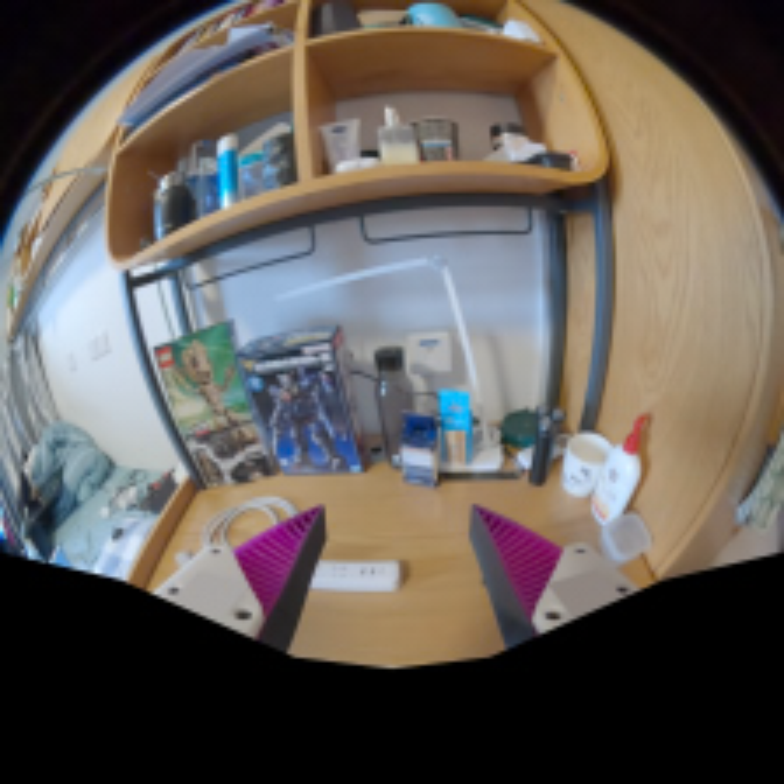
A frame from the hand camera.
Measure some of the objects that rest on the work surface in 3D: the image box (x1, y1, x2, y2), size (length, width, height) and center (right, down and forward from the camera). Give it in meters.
- white power strip: [312, 560, 399, 592], [0.127, 0.043, 0.030], [-0.055, 0.281, 0.398] m

